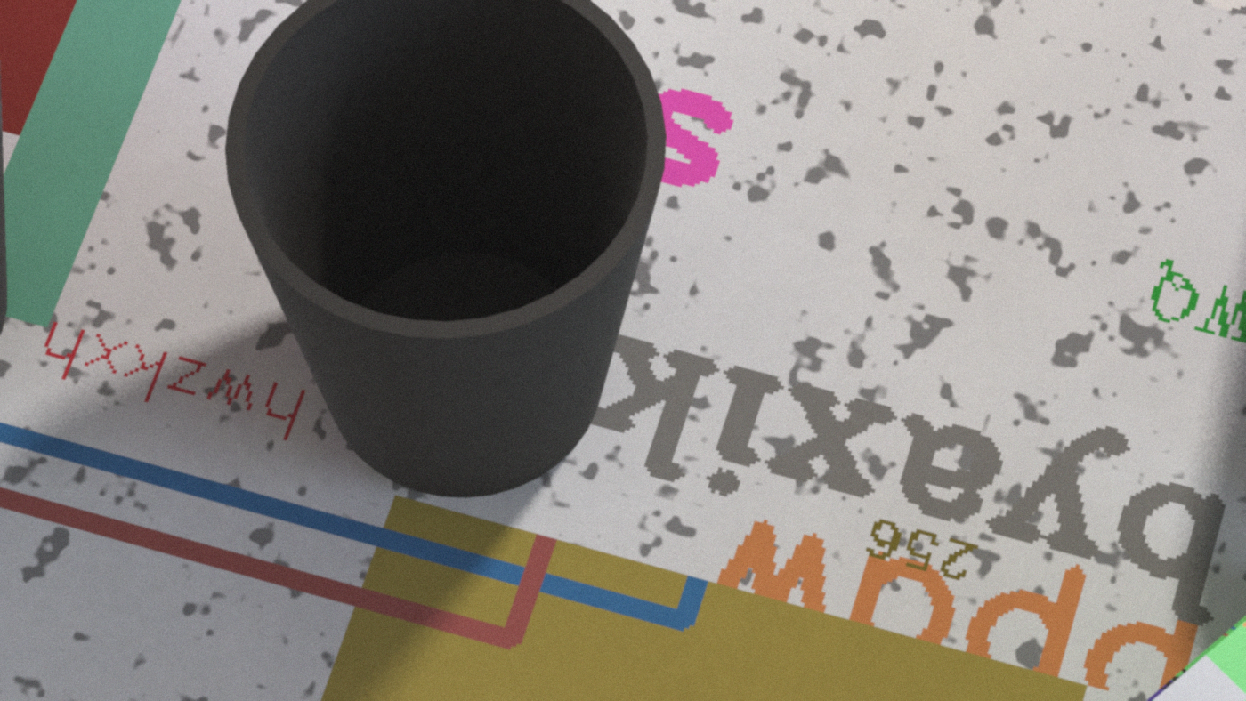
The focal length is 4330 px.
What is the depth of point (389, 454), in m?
0.74
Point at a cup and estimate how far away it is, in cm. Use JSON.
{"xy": [450, 221], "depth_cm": 76.3}
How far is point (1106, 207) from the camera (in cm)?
77.9
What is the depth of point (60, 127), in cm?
78.8
